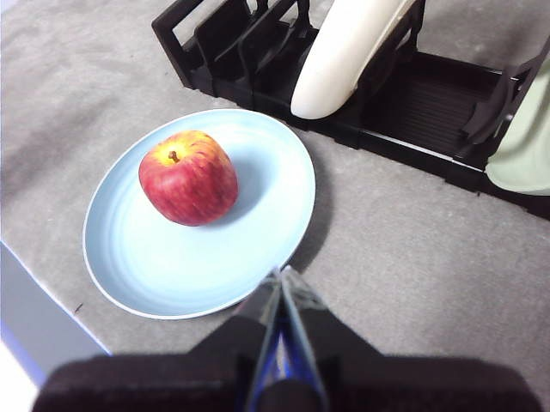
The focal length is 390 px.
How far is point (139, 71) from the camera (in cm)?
46.8
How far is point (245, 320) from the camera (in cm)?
9.4
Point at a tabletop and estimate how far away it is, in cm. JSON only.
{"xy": [412, 249], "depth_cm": 28.3}
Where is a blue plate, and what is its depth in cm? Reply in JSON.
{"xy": [259, 233], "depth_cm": 31.1}
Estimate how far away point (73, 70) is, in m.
0.499
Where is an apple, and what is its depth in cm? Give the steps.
Pixel: (187, 178)
Opposite edges: (165, 139), (214, 220)
Apparent size = sqrt((214 - 165)**2 + (220 - 139)**2) = 95 px
Actual size ~ 7.3 cm
Depth = focal length * actual size / apparent size = 390 * 7.3 / 95 = 30.0 cm
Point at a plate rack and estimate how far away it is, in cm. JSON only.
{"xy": [430, 103], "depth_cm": 34.3}
